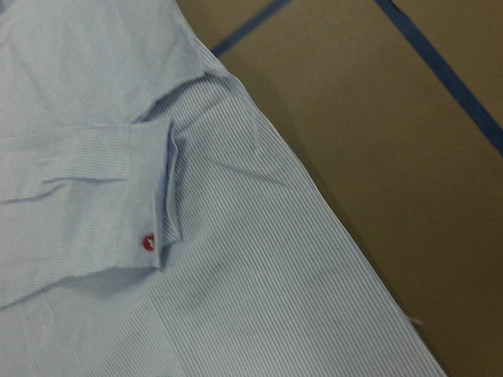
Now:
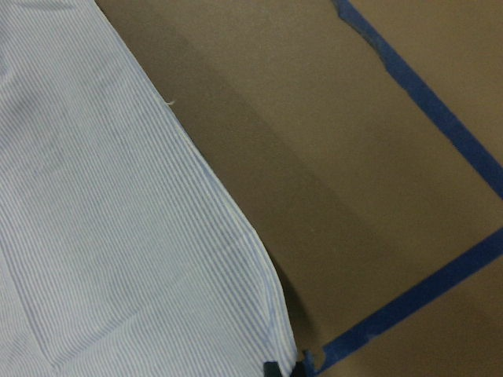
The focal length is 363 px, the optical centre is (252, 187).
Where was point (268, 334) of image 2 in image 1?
out of view
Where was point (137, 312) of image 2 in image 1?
out of view
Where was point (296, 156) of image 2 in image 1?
out of view
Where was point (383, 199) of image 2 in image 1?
out of view
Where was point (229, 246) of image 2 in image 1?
out of view
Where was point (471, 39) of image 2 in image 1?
out of view
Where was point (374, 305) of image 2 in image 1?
out of view
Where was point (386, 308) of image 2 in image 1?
out of view
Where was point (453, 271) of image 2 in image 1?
out of view
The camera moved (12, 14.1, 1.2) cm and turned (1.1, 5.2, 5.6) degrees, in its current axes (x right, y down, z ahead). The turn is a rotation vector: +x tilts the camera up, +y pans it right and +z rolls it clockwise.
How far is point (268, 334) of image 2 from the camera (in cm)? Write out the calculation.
Match in image 1: out of view, so can't triangulate
Estimated depth ≈ 18.0 cm
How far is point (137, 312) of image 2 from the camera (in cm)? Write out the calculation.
Match in image 1: out of view, so can't triangulate
Estimated depth ≈ 20.7 cm
